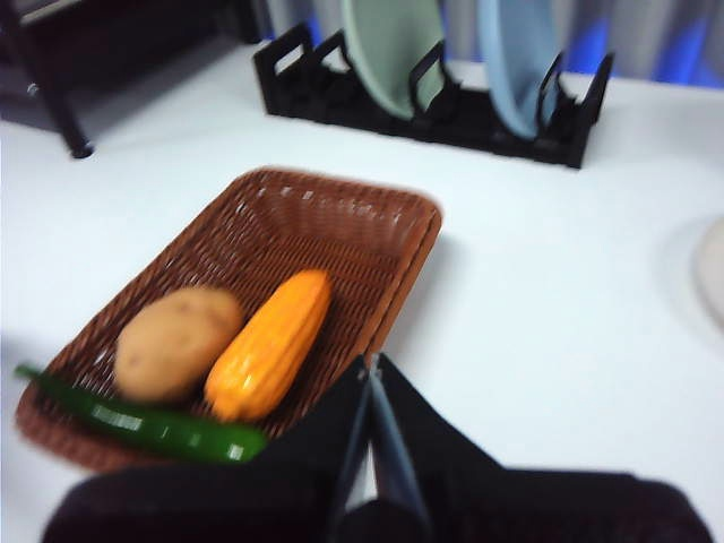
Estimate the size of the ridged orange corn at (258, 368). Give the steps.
Physical size ≈ 12.4 cm
Edges: (218, 418), (329, 281)
Size in pixels = √((329 − 218)² + (418 − 281)²) = 176 px
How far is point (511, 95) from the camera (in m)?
0.515
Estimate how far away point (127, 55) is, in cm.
67.2
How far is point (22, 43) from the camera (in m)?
0.535
